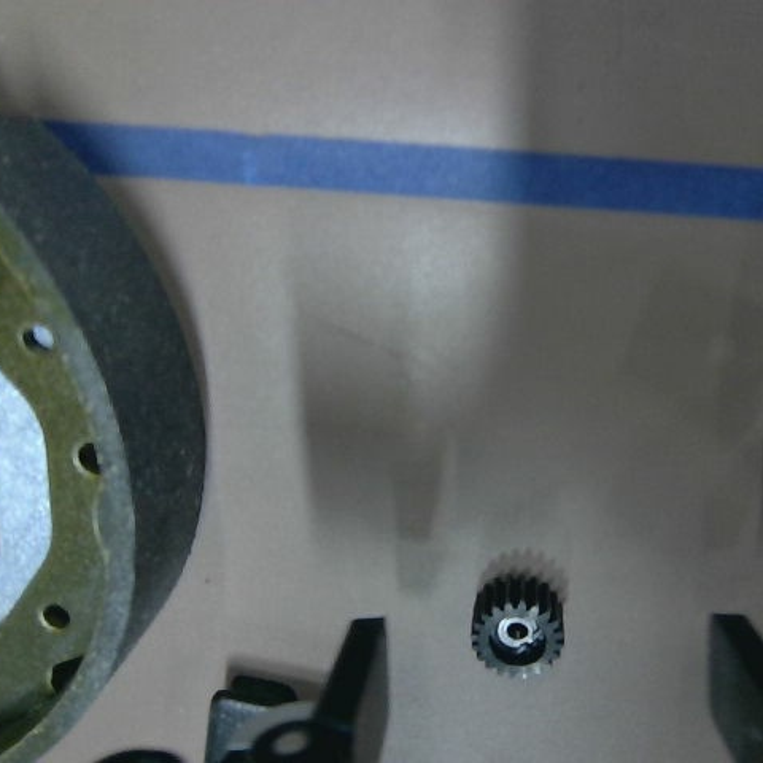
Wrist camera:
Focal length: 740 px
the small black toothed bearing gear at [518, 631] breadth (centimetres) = 2.1
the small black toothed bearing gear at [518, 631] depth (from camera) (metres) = 0.174
